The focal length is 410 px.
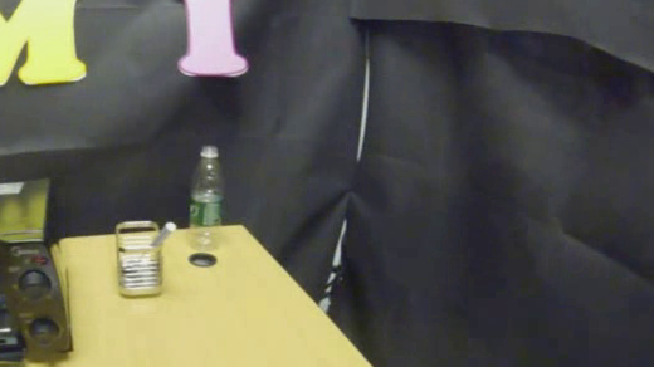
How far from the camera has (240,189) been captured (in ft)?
3.45

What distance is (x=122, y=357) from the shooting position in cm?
41.8

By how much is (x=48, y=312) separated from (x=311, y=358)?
1.193 ft

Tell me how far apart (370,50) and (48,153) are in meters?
0.91

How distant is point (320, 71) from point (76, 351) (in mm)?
967

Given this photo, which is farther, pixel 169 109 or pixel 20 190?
pixel 169 109

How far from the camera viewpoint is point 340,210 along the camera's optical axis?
1248mm

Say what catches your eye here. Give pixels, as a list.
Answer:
- water bottle (205, 191)
- wire holder (137, 258)

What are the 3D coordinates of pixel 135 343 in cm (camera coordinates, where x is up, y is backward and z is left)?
(-24.6, -45.3, 24.7)

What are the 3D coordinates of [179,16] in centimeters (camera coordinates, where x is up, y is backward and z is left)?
(46.7, -85.2, 29.9)

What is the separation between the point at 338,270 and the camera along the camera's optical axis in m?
1.28

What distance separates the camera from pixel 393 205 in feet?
3.65

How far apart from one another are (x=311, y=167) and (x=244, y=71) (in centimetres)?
35.4

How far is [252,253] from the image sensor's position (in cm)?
81.1

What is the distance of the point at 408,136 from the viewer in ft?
3.47

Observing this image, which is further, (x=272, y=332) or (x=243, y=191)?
(x=243, y=191)

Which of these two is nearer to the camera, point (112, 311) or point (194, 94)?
point (112, 311)

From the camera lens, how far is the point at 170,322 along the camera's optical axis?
1.715 feet
